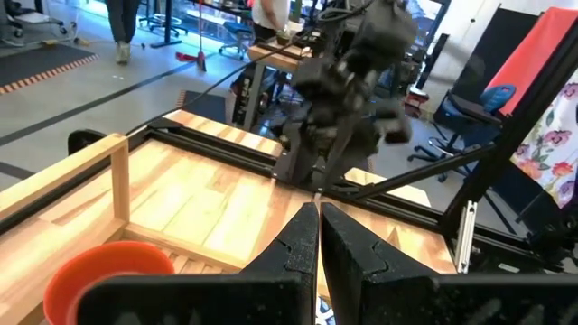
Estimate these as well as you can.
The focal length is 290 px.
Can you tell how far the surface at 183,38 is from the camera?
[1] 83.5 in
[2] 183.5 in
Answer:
2
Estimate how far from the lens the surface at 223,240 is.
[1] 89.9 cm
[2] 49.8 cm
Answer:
2
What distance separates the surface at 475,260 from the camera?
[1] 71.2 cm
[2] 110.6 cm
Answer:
1
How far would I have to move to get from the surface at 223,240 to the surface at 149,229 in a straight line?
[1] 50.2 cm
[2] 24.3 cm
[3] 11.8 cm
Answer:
3
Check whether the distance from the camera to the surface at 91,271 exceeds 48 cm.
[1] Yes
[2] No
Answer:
2
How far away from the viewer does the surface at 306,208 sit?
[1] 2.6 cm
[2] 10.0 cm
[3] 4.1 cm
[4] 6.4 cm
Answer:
2
